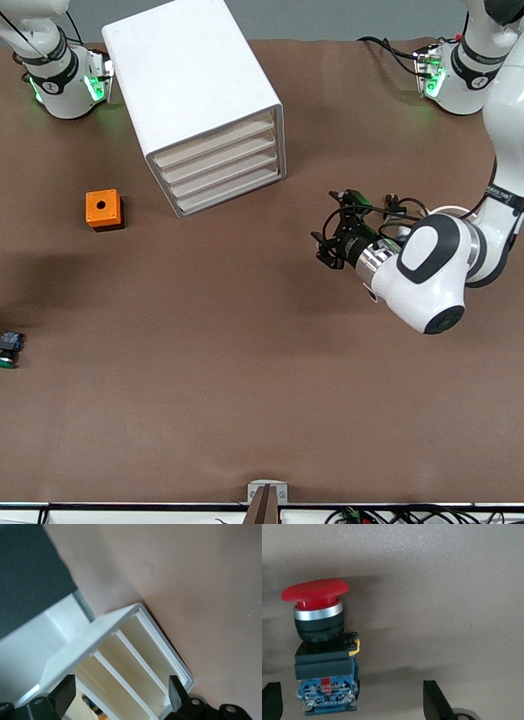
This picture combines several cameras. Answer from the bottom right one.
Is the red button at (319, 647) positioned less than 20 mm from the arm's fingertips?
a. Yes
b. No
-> b. No
